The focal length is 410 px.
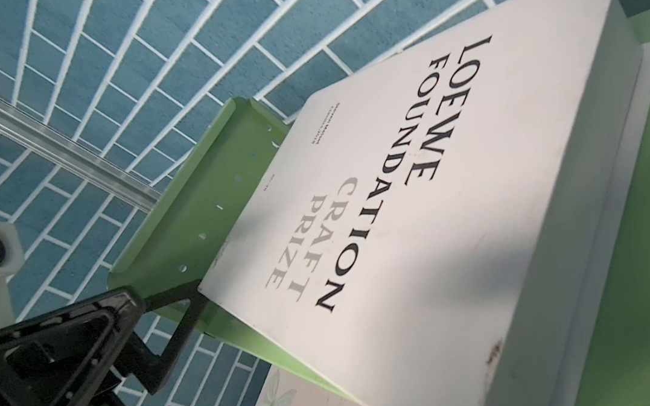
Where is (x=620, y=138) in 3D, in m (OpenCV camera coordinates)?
(0.114, -0.024, 0.136)

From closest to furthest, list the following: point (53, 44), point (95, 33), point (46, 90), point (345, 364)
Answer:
point (345, 364) < point (95, 33) < point (53, 44) < point (46, 90)

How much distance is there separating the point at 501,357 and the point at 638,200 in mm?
82

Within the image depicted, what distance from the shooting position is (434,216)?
0.154m

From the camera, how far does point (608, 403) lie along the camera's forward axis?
0.336ft

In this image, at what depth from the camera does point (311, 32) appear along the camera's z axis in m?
0.389

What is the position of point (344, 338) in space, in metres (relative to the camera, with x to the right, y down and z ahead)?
(0.009, 0.049, 0.161)

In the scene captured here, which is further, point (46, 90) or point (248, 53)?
point (46, 90)

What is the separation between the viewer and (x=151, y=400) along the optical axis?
0.803 m

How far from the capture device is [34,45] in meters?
0.597

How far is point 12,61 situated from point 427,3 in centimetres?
57.8

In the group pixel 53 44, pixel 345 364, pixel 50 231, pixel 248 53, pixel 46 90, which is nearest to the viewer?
pixel 345 364

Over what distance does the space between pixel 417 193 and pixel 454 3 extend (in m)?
0.200

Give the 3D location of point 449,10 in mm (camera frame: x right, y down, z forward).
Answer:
(100, -142, 308)

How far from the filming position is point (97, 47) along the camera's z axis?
0.550 meters

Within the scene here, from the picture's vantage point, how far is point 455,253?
5.27 inches

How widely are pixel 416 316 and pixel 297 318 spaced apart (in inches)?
3.00

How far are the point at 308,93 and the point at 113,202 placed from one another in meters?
0.522

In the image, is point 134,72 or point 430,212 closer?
point 430,212

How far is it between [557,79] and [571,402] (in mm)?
102

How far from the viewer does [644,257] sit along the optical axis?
11.4 centimetres

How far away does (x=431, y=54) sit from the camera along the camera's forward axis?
0.733 ft

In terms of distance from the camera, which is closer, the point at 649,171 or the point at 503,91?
the point at 649,171
